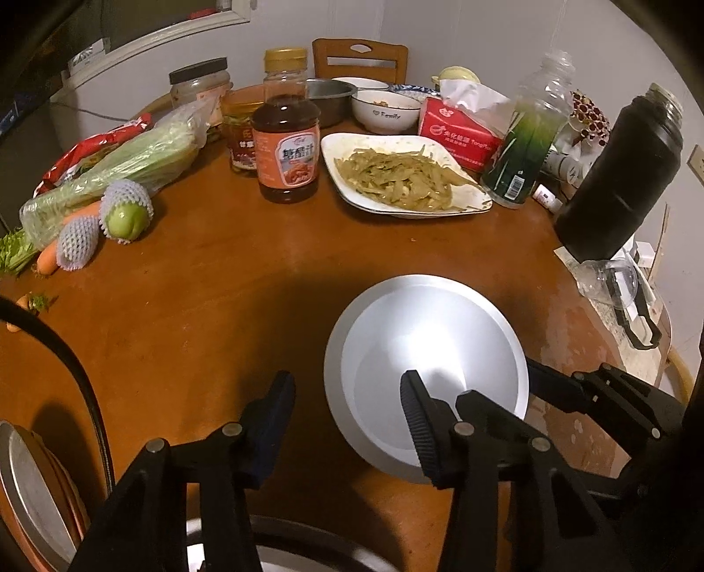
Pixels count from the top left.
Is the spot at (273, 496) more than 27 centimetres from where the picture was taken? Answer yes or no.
No.
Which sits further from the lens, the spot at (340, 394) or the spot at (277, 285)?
spot at (277, 285)
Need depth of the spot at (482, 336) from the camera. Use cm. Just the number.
14.8
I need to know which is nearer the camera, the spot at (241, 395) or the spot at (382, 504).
spot at (382, 504)
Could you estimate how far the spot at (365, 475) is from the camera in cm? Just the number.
13.8
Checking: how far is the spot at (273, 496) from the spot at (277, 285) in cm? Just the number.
14.8
